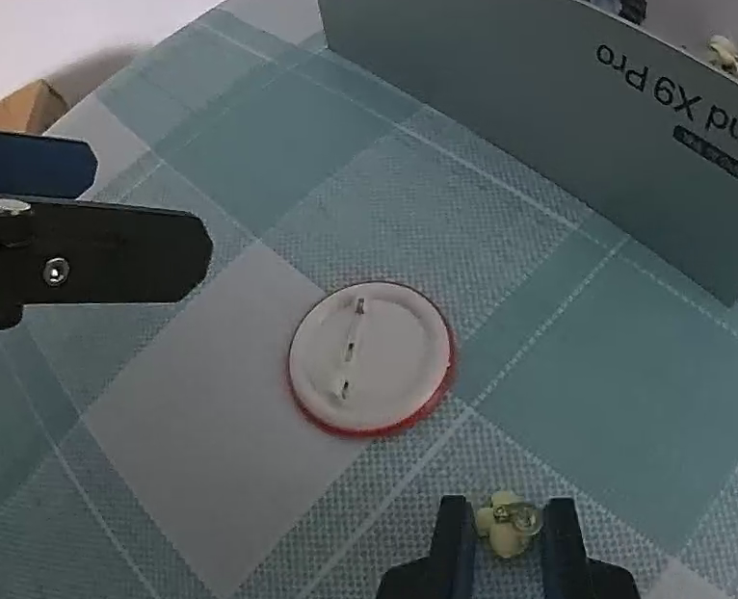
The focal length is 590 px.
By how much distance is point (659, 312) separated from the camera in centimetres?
13.9

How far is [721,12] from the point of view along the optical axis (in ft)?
0.548

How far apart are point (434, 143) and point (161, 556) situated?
14.2 centimetres

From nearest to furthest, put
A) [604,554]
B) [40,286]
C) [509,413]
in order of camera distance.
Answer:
[40,286]
[604,554]
[509,413]

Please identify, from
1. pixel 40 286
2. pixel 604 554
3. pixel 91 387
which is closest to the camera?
pixel 40 286

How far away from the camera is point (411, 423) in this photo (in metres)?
0.136

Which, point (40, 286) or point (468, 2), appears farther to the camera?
point (468, 2)

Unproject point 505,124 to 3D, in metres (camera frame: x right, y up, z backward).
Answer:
(0.038, 0.052, -0.167)

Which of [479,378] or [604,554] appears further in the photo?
[479,378]

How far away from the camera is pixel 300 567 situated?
123mm

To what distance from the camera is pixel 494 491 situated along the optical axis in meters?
0.123

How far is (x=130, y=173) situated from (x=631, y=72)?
6.73 inches

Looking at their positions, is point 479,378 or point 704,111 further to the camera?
point 479,378

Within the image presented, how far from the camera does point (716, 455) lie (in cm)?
11.6

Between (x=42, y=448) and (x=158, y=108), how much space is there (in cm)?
13.8

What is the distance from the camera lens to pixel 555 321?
0.143 m

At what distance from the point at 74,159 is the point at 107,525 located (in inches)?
4.20

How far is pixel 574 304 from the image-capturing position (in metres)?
0.145

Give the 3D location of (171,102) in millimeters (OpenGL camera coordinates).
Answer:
(-83, 80, -225)

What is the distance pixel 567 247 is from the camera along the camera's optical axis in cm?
15.4

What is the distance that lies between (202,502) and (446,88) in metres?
0.138

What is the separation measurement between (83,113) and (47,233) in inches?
7.18

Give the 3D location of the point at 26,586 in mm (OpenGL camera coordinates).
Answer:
(-100, -73, -131)
